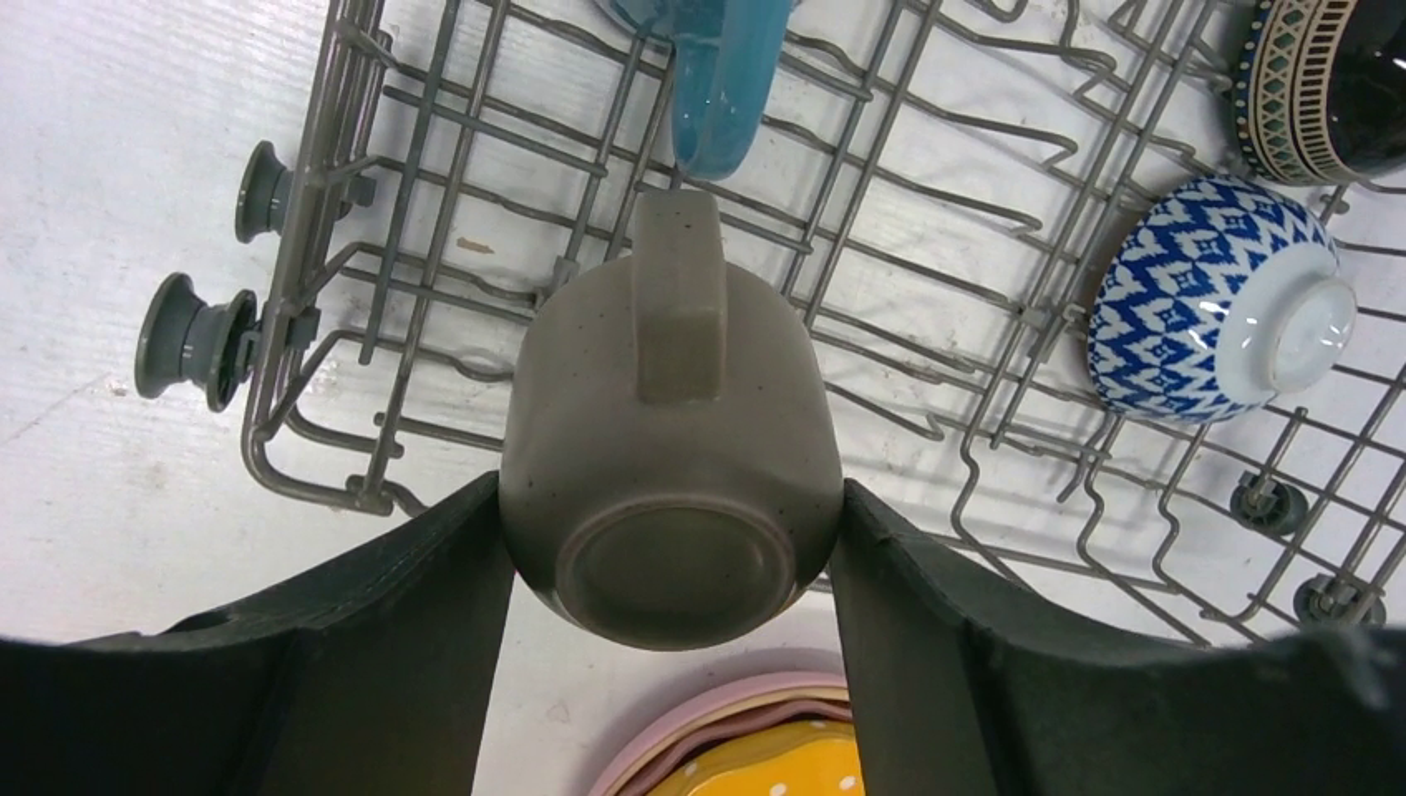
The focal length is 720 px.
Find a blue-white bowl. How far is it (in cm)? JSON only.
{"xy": [1227, 305], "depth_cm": 28.3}
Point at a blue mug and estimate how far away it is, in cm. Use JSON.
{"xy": [725, 33], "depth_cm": 16.3}
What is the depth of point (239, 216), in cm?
19.0
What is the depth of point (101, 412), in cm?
23.3
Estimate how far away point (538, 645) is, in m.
0.315
